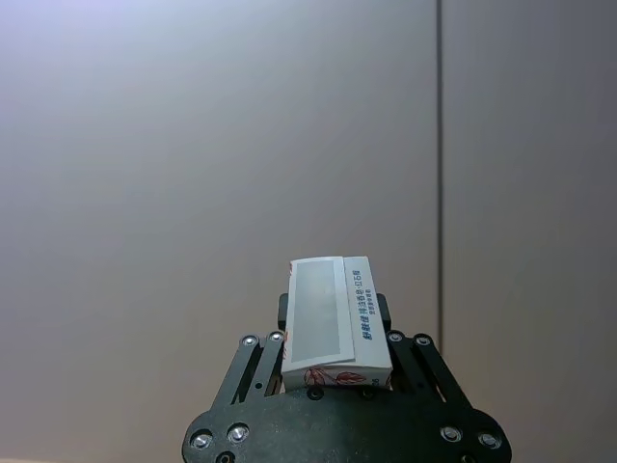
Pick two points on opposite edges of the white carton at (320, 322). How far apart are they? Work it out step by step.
Real size: about 3.6 cm
Endpoints: (286, 324), (381, 320)
Size in pixels = sqrt((381 - 286)^2 + (324 - 320)^2) = 95 px
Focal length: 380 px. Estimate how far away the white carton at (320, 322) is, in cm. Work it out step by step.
Depth = focal length * real size / size in pixels = 380 * 3.6 / 95 = 14.4 cm
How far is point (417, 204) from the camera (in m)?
0.41
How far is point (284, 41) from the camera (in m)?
0.43
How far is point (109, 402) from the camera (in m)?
0.47
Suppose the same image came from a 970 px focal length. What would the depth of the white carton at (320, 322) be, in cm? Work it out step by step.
Depth = focal length * real size / size in pixels = 970 * 3.6 / 95 = 36.8 cm
